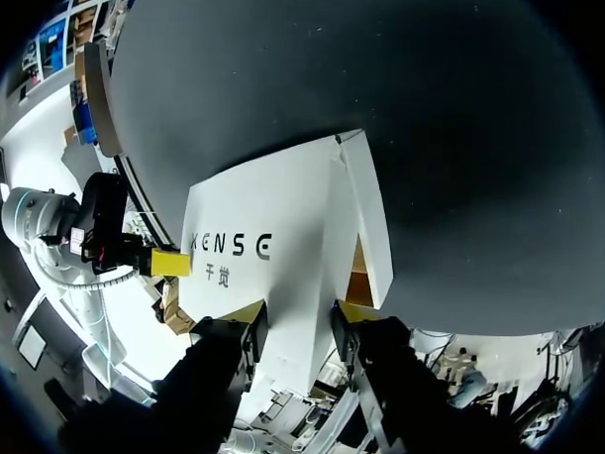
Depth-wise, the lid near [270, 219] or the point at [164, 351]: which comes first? lid near [270, 219]
